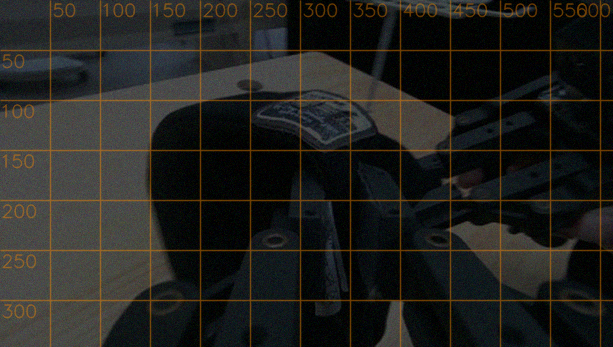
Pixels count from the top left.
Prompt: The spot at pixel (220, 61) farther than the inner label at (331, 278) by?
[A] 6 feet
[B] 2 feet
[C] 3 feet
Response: A

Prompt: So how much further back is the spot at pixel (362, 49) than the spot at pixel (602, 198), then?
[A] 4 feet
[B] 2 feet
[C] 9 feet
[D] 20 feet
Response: A

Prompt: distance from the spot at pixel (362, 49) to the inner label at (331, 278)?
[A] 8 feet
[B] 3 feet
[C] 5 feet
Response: C

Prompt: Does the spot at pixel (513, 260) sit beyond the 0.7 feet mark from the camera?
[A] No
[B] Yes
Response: B

